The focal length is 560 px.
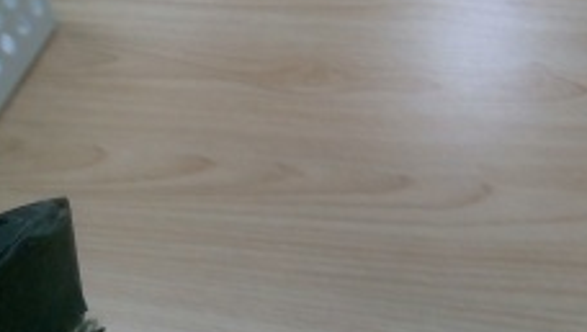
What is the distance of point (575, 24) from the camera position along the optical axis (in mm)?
284

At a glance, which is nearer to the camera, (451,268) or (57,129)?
(451,268)

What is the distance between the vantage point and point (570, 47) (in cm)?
27.4

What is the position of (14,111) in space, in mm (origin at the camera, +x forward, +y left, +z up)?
(273, 134, 26)

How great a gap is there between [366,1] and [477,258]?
16.3 cm

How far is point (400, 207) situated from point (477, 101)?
0.231ft

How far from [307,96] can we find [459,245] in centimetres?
10.1

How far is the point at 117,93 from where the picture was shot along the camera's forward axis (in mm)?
276

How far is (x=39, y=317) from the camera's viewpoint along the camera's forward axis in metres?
0.076

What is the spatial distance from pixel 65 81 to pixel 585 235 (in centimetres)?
24.8

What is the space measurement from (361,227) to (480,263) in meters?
0.046

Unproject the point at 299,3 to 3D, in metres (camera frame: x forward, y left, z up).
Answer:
(0.311, -0.004, 0.089)

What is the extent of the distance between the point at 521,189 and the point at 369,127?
0.227 ft

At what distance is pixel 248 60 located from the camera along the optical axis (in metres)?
0.284

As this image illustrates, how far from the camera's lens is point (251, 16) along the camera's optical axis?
30.6 centimetres

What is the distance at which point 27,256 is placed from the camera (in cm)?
7.3

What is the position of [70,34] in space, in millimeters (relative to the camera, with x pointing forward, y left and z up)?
(307, 120, 71)

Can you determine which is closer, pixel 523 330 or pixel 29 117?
pixel 523 330

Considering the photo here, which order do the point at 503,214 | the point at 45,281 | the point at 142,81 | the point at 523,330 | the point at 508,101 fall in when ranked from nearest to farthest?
the point at 45,281 → the point at 523,330 → the point at 503,214 → the point at 508,101 → the point at 142,81

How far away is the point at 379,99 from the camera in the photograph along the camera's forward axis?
0.261 metres

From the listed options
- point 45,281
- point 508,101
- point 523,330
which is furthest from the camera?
point 508,101

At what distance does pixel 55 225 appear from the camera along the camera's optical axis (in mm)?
80
